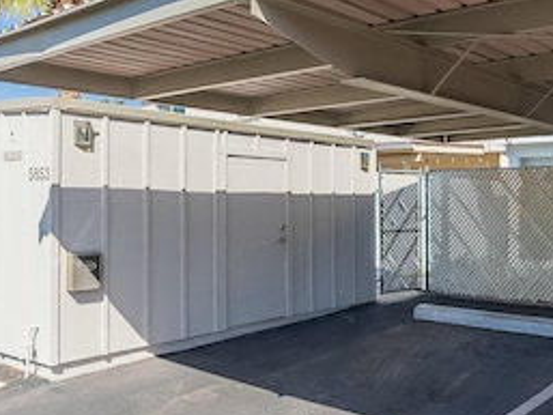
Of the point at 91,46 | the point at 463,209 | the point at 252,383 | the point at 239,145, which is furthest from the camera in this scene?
the point at 463,209

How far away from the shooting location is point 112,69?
5941 mm

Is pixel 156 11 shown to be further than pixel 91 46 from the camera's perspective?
No

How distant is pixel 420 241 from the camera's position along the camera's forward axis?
37.0 feet

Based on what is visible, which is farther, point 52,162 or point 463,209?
point 463,209

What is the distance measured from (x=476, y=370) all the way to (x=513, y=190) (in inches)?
181

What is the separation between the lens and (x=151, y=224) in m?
7.38

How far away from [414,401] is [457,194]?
5.91 m

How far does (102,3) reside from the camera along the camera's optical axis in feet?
14.8

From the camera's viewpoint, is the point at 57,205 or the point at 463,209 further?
the point at 463,209

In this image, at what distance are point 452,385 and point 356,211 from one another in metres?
4.46

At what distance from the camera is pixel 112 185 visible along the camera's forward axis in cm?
710

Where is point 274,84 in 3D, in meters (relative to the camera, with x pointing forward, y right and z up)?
(6.23, 0.01, 1.18)

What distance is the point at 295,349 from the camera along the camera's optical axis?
7494 mm

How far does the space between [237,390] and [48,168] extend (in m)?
2.83

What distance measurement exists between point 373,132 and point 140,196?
3.61 meters

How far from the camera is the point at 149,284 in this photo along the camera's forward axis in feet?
24.2

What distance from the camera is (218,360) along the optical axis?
720cm

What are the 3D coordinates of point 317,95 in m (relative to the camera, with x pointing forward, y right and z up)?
(6.43, 0.44, 1.12)

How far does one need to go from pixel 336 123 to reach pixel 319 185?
3.96 feet

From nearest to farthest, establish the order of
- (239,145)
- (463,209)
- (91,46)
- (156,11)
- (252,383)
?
(156,11)
(91,46)
(252,383)
(239,145)
(463,209)

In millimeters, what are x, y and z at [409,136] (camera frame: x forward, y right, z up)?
(9001, 1938, 1021)

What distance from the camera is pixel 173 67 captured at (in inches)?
228
